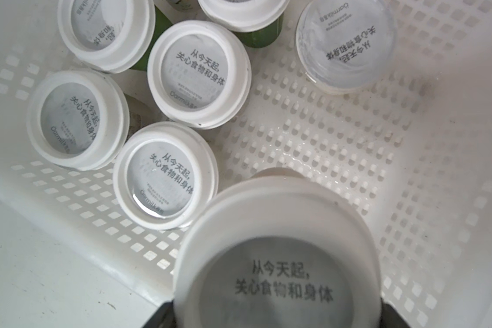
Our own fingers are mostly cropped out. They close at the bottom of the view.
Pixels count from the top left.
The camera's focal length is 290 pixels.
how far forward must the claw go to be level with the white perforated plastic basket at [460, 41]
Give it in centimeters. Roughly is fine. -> The white perforated plastic basket at [460, 41] is 17 centimeters ahead.
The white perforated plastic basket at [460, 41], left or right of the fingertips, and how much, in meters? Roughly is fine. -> My estimate is 0.14 meters right.
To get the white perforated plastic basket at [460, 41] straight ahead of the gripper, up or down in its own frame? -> To aim directly at the white perforated plastic basket at [460, 41], the end effector must shift, in its own frame, up.
